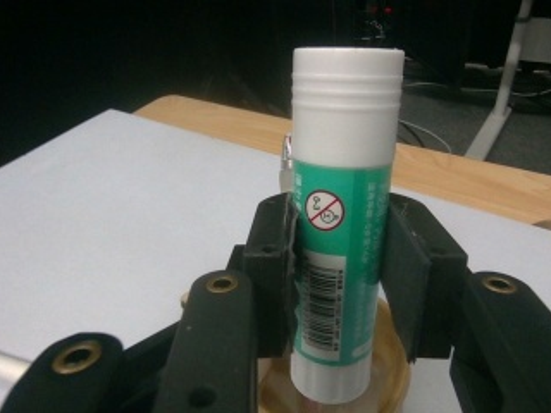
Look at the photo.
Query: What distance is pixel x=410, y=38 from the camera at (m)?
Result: 1.76 m
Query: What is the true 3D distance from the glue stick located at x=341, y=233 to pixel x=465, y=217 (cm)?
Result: 23 cm
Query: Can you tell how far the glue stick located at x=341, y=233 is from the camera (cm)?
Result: 9 cm
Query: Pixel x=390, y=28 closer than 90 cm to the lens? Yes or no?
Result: no
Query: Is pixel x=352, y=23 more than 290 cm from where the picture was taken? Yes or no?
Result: no
